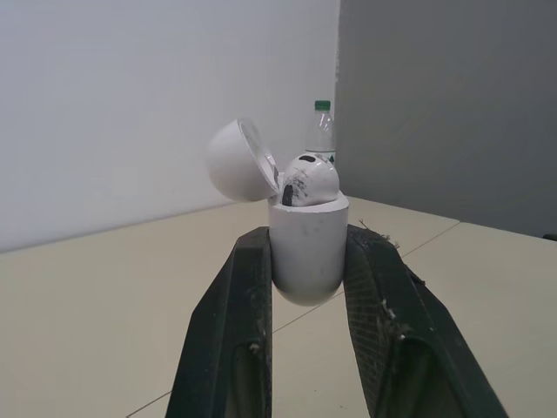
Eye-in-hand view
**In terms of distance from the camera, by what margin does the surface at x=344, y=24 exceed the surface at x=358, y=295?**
0.767 metres, approximately.

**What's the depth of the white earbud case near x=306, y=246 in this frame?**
Roughly 0.081 metres.

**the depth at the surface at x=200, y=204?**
0.714 metres from the camera.

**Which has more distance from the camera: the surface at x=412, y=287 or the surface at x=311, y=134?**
The surface at x=311, y=134 is farther.

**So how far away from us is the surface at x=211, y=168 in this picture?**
I'd say 0.080 metres.

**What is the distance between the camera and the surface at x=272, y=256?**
Maybe 0.088 metres.

